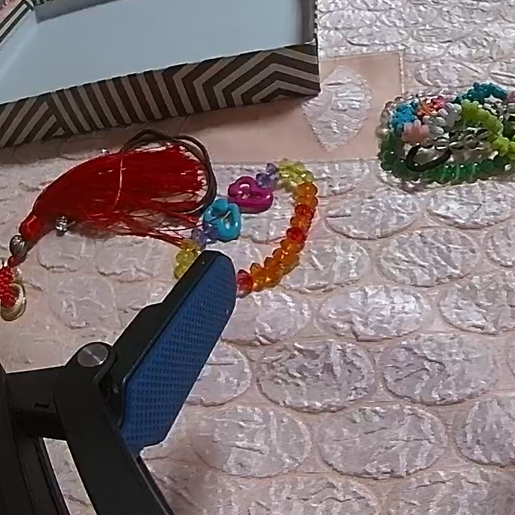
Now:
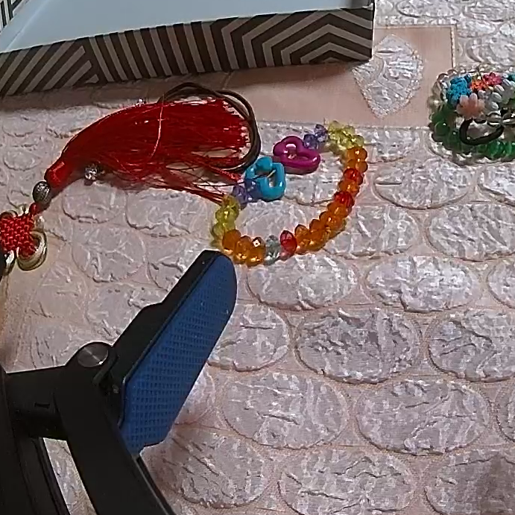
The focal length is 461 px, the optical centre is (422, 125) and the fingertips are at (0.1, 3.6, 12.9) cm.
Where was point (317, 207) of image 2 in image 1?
[271, 245]
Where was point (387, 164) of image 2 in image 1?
[337, 197]
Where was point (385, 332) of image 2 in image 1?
[340, 362]
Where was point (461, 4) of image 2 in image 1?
[410, 29]
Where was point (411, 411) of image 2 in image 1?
[370, 436]
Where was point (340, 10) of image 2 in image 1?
[285, 47]
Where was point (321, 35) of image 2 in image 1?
[269, 74]
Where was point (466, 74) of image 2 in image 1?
[412, 100]
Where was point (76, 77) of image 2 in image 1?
[43, 131]
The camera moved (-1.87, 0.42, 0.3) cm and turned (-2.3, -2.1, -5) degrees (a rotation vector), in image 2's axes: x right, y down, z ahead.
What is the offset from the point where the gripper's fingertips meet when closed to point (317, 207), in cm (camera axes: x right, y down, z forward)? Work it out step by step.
Match in image 1: (271, 245)
Lens distortion: too large to triangulate
Depth ≈ 19.8 cm
Right of the camera = (x - centre x) · depth / focal length = (317 - 422) · 19.8 / 461 = -4.5 cm
Down from the camera = (y - centre y) · depth / focal length = (207 - 125) · 19.8 / 461 = 3.5 cm
From the fingertips = (right, down, depth) - fingertips = (-4.5, 3.5, 19.8) - (0.1, 3.6, 12.9) = (-4.6, -0.1, 6.9) cm
If I closed now, would that point be between the fingertips? no
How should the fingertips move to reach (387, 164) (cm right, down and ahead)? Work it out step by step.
Match in image 1: (337, 197)
Lens distortion: small
Without the rotation = (337, 197) rotated by (2.3, 2.1, 5) degrees = (350, 171)
Parallax in x = 350 - 387 = -37 px
Pixels from centre = 350 - 422 = -72 px
Depth = (focal length · move right - pixels from centre · move ahead) / parallax = (461 · (-1.87) - (-72) · 0.3) / (-37) = (-862.07 - (-21.6)) / (-37) = -840.47 / (-37) = 22.7 cm
Right of the camera = (x - centre x) · depth / focal length = (387 - 422) · 22.7 / 461 = -1.7 cm
Down from the camera = (y - centre y) · depth / focal length = (164 - 125) · 22.7 / 461 = 1.9 cm
From the fingertips = (right, down, depth) - fingertips = (-1.7, 1.9, 22.7) - (0.1, 3.6, 12.9) = (-1.8, -1.7, 9.8) cm
If I closed now, would that point be between the fingertips? no
